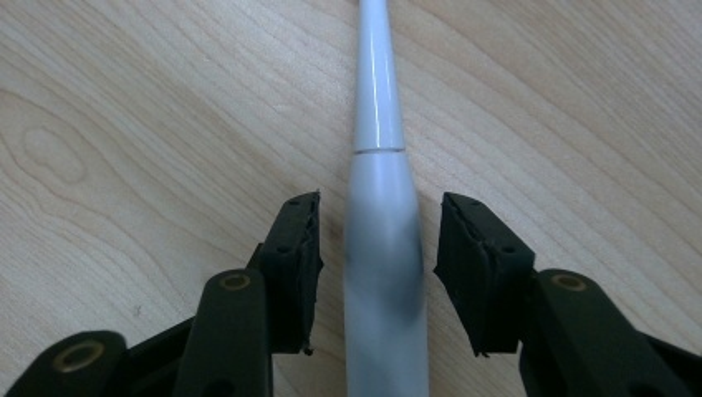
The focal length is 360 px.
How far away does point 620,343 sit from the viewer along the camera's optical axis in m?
0.053

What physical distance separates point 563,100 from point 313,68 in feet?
0.274

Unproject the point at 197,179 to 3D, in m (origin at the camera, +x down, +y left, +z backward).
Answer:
(-0.006, 0.051, -0.121)

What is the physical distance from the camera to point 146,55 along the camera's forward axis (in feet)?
0.390

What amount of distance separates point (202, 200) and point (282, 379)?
6.7cm

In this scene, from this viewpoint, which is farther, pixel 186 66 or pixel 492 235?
pixel 186 66

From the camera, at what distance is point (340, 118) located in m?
0.120

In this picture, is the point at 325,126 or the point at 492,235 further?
the point at 325,126

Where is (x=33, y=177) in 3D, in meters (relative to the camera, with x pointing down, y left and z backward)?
(-0.007, 0.107, -0.121)

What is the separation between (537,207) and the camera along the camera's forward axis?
12.0 cm

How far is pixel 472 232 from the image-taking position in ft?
0.261

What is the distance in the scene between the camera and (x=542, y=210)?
0.120 meters

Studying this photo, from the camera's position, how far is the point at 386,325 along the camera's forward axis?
87 millimetres

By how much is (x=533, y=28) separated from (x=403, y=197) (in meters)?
0.079

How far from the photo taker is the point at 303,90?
0.119 meters

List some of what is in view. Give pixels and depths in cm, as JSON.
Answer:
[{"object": "white plastic toothbrush handle", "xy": [381, 273], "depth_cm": 8.7}]

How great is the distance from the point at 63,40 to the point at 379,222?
12.2 cm
